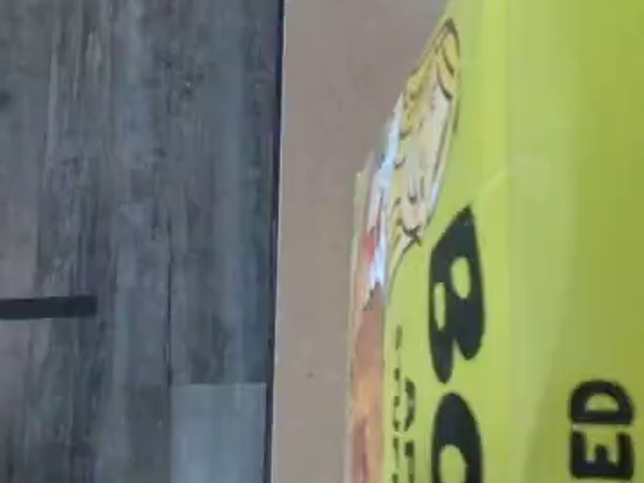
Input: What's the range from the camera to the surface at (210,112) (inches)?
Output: 40 in
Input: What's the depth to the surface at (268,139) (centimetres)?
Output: 102 cm
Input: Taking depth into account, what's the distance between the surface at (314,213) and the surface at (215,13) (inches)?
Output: 32 in
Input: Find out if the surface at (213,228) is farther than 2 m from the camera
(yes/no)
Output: no
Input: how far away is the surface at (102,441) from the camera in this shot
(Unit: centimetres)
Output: 96 cm
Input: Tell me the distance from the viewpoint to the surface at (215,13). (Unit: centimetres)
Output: 105 cm
